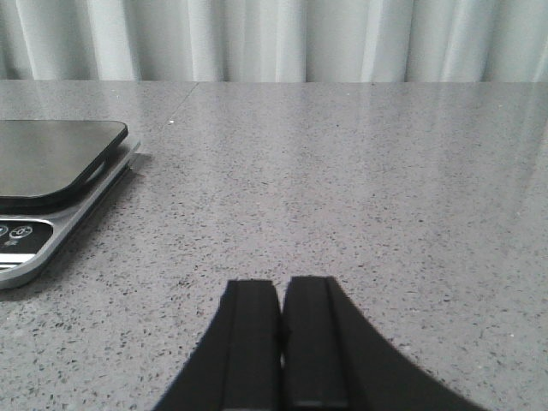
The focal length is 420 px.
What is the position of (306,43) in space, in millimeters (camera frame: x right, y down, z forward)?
(54, -239, 664)

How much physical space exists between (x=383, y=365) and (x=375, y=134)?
407 mm

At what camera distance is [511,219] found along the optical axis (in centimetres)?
30.0

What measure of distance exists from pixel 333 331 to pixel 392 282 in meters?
0.164

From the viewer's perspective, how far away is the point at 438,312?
220 mm

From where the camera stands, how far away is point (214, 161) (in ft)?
1.290

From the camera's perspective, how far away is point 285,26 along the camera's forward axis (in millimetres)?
637

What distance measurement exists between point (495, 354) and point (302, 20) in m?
0.558

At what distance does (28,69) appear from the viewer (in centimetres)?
72.3

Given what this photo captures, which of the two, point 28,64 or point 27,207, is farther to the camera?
point 28,64

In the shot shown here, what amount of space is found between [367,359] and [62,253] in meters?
0.242

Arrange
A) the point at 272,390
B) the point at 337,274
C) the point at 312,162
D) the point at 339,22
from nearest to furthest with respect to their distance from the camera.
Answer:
the point at 272,390
the point at 337,274
the point at 312,162
the point at 339,22

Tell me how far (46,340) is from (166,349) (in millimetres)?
59

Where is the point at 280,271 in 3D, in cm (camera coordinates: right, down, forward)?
(0.5, 4.5, 25.0)

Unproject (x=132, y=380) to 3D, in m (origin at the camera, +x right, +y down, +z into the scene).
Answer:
(-0.060, 0.080, 0.184)

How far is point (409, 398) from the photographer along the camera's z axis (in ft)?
0.210

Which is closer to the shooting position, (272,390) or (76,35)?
(272,390)

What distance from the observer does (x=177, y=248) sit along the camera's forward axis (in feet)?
0.885

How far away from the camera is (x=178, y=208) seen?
0.315m

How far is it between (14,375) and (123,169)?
198mm

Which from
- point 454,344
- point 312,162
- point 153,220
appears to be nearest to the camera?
point 454,344

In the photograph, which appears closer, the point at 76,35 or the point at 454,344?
the point at 454,344

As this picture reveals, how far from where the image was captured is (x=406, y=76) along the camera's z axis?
0.687 metres
